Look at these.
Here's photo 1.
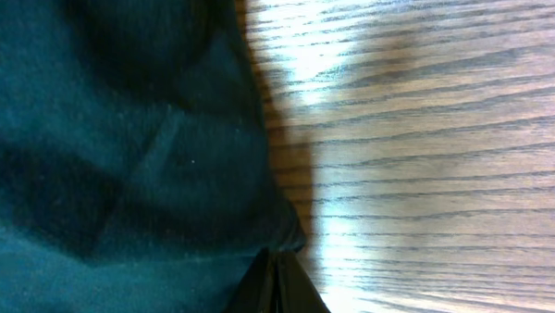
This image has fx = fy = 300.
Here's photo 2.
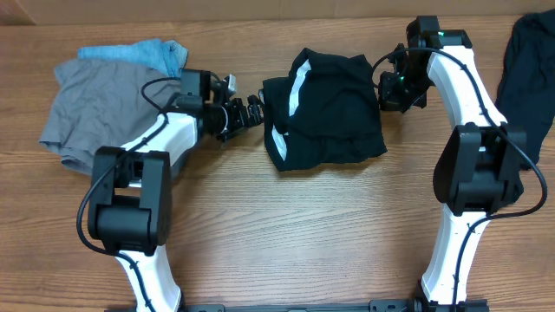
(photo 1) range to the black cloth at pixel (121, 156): 6 inches
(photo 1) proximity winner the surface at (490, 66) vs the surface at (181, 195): the surface at (490, 66)
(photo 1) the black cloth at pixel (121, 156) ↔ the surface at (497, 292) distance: 8 inches
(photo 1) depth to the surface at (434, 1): 4 inches
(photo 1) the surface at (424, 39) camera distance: 5 inches
